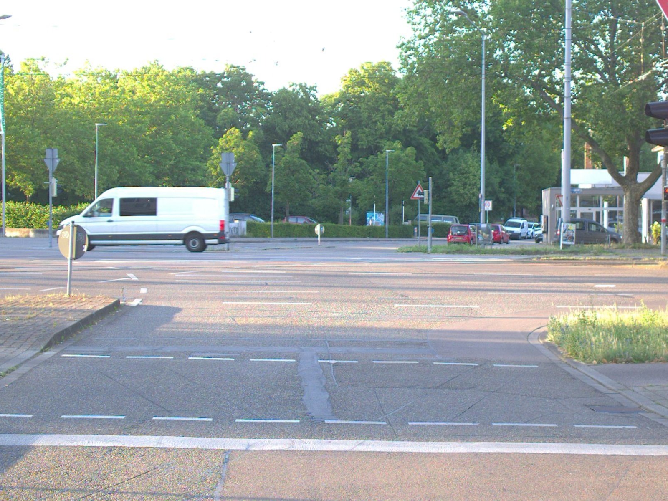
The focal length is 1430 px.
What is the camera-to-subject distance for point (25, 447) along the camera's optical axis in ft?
32.3

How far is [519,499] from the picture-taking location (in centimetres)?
837

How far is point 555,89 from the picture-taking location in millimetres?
70005

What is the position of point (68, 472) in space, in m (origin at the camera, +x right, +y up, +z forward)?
(-1.66, -1.38, 8.93)

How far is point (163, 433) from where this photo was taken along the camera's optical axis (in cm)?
1062

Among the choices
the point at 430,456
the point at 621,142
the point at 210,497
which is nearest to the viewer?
the point at 210,497

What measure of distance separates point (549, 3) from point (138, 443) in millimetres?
59396

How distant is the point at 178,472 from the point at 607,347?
9.34 meters

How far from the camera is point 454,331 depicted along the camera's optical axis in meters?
20.6

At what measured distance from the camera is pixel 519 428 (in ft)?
37.3

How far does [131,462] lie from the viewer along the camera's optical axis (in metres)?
9.40

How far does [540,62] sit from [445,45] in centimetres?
566

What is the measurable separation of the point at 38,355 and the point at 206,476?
729 centimetres

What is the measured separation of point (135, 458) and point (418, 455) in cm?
193

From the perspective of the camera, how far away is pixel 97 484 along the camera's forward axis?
8.55m

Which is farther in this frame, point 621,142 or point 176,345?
point 621,142

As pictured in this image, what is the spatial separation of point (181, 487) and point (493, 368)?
8.06m

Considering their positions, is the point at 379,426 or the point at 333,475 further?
the point at 379,426

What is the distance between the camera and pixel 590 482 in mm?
8999

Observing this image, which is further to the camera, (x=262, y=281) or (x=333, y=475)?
(x=262, y=281)

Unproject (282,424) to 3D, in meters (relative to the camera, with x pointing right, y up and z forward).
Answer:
(-0.41, -1.36, 11.26)

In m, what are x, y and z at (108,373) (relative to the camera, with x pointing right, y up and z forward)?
(-2.27, -1.23, 14.42)

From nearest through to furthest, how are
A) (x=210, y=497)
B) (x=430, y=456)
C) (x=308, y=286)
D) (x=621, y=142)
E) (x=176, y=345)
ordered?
(x=210, y=497), (x=430, y=456), (x=176, y=345), (x=308, y=286), (x=621, y=142)
